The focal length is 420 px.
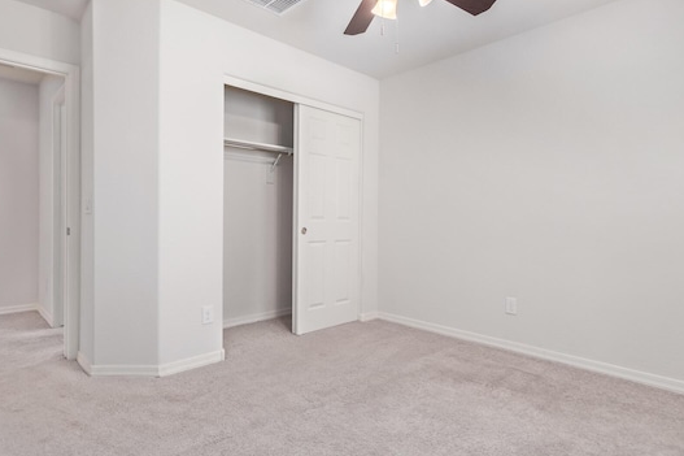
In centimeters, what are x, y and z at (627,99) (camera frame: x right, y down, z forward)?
(191, -86, 281)

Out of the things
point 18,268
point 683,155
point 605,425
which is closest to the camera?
point 605,425

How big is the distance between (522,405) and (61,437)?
94.2 inches

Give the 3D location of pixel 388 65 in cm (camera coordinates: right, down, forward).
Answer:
(44, -154, 394)

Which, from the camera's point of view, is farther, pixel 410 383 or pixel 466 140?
pixel 466 140

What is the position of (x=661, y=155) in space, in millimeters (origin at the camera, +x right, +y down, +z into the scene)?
(2039, -466, 2690)

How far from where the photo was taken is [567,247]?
10.2 feet

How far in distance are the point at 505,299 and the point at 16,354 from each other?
3.79 m

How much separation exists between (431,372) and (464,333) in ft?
2.92

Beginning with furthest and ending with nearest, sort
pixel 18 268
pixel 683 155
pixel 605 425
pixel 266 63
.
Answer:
pixel 18 268 > pixel 266 63 > pixel 683 155 > pixel 605 425

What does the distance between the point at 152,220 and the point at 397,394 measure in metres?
1.94

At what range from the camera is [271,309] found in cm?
434

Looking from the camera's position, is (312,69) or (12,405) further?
(312,69)

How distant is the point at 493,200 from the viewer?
3.49 metres

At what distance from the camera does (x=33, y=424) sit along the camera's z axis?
2086mm

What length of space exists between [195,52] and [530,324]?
3226 millimetres

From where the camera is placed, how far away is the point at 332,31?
3.25 meters

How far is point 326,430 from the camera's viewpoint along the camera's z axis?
82.5 inches

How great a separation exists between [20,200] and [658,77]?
19.0 ft

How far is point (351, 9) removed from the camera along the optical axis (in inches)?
115

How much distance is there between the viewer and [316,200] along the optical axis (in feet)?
12.6

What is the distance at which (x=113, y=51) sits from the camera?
2722 millimetres
